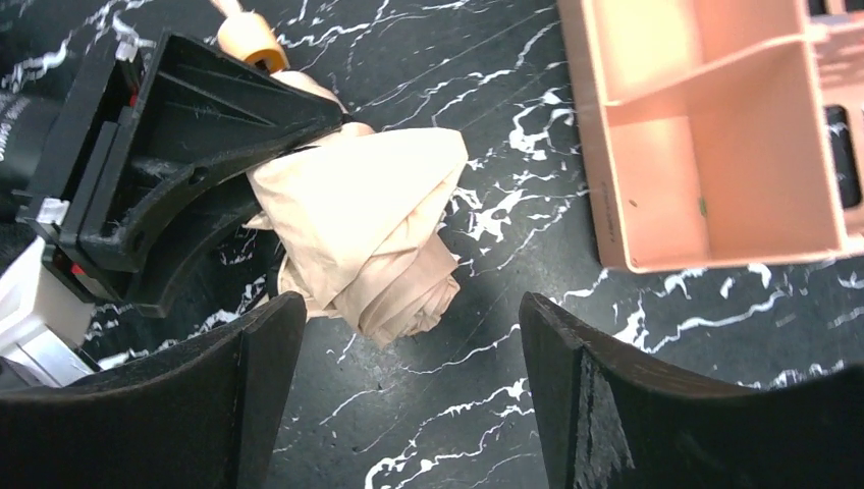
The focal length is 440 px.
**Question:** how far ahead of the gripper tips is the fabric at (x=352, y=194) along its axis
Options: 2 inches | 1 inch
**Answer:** 2 inches

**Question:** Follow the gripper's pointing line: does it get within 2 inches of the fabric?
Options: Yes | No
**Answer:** Yes

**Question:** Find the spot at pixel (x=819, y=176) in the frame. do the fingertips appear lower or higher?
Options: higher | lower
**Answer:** lower

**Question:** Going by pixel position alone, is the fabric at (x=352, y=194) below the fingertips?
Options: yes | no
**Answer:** no

